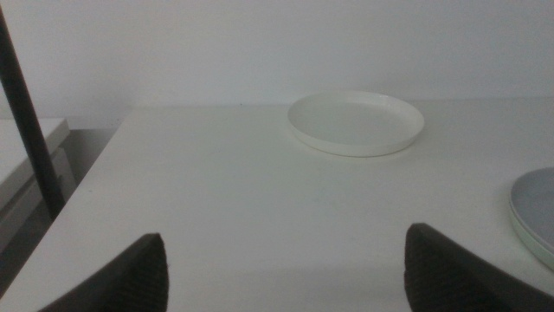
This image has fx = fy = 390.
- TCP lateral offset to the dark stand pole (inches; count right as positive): -10.1
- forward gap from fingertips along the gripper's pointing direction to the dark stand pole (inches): 11.5
